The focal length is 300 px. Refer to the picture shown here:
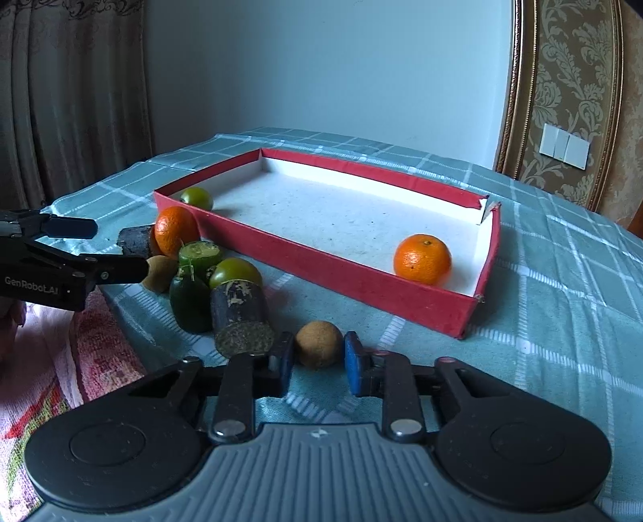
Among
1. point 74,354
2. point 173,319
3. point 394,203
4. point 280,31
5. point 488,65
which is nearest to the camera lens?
point 74,354

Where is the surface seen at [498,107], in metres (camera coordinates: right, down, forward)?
(0.505, -0.454, 0.641)

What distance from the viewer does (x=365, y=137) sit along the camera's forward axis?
2.740ft

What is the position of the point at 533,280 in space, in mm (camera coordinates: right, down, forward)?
(204, 11, 231)

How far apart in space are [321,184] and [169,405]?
0.34 meters

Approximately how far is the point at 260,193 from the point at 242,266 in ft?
0.61

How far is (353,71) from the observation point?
73.3 cm

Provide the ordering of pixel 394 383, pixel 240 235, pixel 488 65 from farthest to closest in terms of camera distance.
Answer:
pixel 488 65 → pixel 240 235 → pixel 394 383

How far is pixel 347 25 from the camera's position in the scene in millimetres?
652

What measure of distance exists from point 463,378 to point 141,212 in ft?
1.21

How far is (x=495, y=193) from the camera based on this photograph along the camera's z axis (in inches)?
16.27

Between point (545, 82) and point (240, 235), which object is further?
point (545, 82)

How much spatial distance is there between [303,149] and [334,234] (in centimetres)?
32.4

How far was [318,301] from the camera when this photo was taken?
20.6 centimetres

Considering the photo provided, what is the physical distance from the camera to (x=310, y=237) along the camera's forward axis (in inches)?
10.70

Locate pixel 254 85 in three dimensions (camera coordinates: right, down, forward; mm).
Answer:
(-206, -593, 826)

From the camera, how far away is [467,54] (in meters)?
0.60

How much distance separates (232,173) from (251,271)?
239 millimetres

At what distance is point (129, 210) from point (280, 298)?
0.27 metres

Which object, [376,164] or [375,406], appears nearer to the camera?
[375,406]

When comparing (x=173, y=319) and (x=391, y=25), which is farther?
(x=391, y=25)

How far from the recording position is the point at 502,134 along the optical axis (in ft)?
2.06

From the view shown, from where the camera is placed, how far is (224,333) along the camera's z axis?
146 mm
